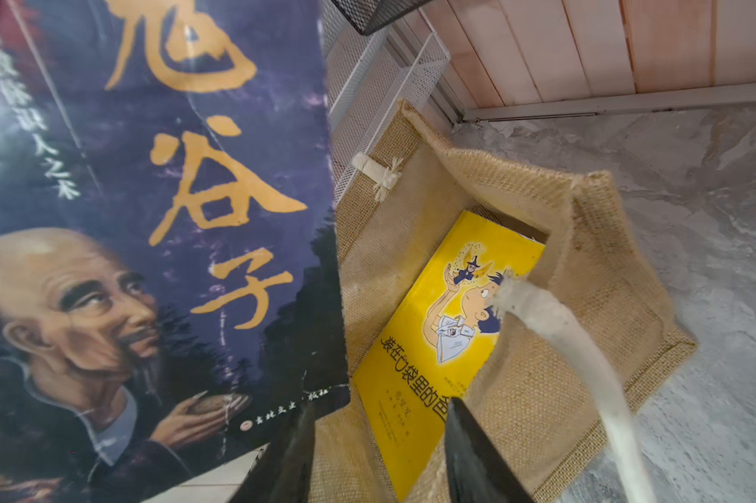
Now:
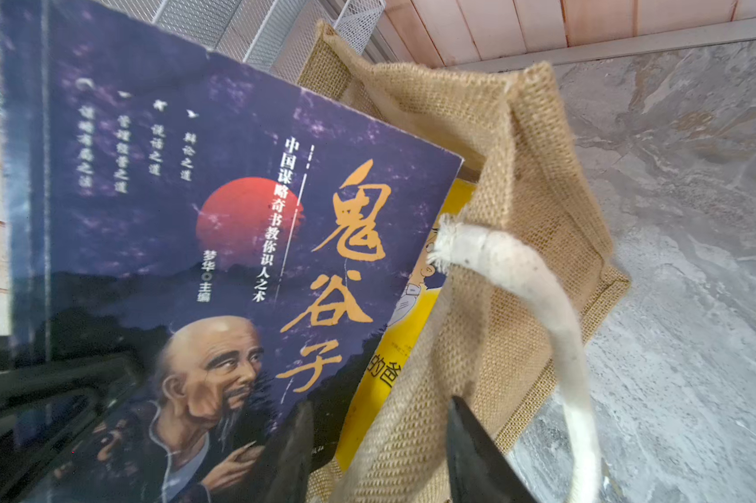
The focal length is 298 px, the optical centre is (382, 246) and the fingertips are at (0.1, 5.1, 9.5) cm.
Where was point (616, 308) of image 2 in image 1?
[680, 370]
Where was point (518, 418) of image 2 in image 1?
[567, 468]
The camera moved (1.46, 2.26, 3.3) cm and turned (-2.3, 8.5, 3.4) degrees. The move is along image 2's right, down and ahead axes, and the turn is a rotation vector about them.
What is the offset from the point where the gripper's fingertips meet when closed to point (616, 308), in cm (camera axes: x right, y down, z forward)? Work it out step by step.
In image 1: (680, 370)
Lens distortion: small, but non-square pixels can throw off triangulation
Depth by eye ≈ 24.6 cm
Right of the camera ≈ 19.4 cm
Down from the camera ≈ 4.8 cm
From the fingertips = (right, down, depth) - fingertips = (19.4, 4.8, 24.6) - (0.1, 5.1, 9.5) = (19.3, -0.3, 15.1) cm
If I closed now, would that point be between the fingertips? no
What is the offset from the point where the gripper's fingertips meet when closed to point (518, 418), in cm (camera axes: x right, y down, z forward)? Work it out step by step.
In image 1: (567, 468)
Lens distortion: small
Without the rotation = (567, 468) rotated by (2.3, -8.5, -3.4) degrees = (518, 425)
Shift in y = 425 - 418 = 7 px, too small to triangulate
Depth by eye ≈ 25.0 cm
Right of the camera ≈ 11.5 cm
Down from the camera ≈ 13.5 cm
From the fingertips = (right, down, depth) - fingertips = (11.5, 13.5, 25.0) - (0.1, 5.1, 9.5) = (11.4, 8.4, 15.5) cm
If I closed now, would that point be between the fingertips? no
